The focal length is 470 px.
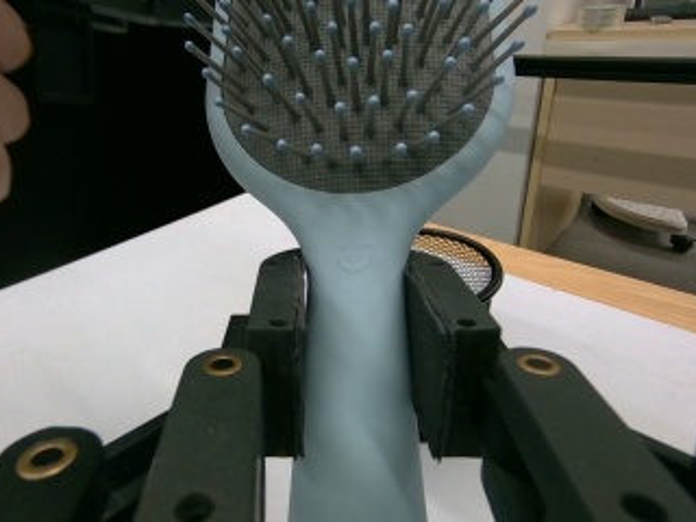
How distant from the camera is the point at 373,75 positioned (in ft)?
0.298

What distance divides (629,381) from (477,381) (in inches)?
11.80

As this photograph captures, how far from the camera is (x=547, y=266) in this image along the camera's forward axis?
19.29 inches

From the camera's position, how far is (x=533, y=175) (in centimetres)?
143.9

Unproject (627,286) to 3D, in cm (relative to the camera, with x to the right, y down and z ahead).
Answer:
(25.6, 2.3, 45.6)

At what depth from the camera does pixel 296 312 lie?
0.079 meters

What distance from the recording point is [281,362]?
2.89 inches

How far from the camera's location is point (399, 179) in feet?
0.308

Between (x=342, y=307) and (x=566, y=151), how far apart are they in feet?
4.774

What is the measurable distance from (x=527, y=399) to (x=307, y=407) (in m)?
0.040

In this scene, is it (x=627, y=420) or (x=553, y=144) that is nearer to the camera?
(x=627, y=420)

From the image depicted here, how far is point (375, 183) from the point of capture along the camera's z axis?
3.68 inches

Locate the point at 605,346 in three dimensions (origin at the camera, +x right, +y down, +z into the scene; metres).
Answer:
(0.183, 0.061, 0.352)

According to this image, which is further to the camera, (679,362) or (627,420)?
(679,362)

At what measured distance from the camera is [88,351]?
0.354 metres

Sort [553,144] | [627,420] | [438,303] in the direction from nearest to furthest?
[438,303]
[627,420]
[553,144]

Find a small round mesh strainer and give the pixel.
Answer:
(462, 257)

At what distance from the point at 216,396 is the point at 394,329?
0.040 m
